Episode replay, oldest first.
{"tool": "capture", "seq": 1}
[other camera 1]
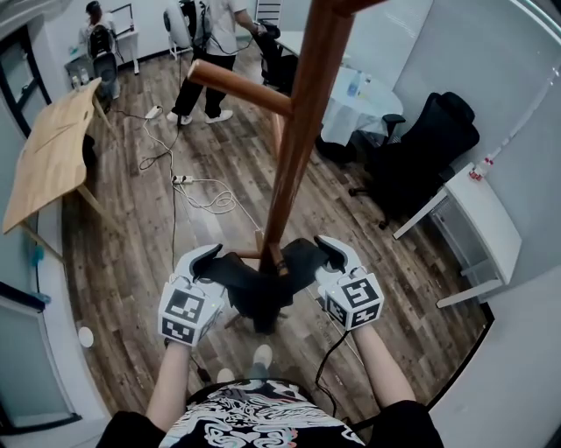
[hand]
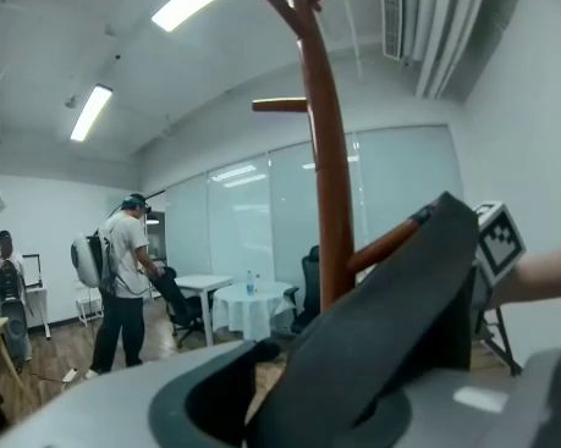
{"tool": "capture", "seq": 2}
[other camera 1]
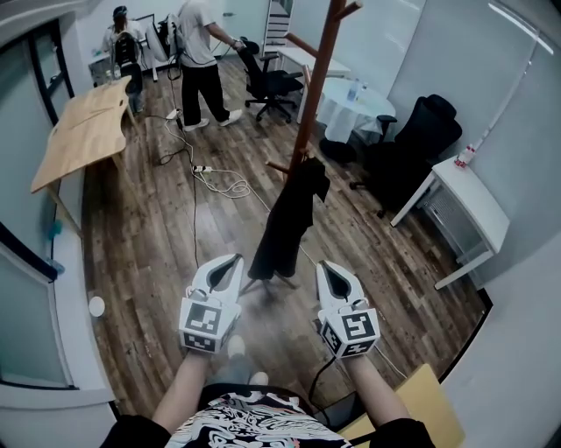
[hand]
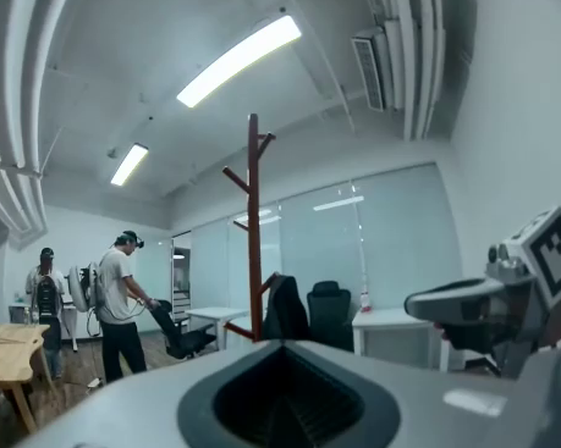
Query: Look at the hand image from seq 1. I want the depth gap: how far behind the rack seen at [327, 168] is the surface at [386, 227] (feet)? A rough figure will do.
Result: around 6 feet
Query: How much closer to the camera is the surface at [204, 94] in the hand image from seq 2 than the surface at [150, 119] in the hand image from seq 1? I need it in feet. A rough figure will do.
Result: 4 feet
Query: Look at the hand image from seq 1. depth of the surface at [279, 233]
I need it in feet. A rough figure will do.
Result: around 8 feet
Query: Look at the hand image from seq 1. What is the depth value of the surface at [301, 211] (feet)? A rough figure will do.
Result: around 7 feet
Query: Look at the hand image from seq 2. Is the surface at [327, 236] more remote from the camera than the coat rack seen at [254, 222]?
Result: yes
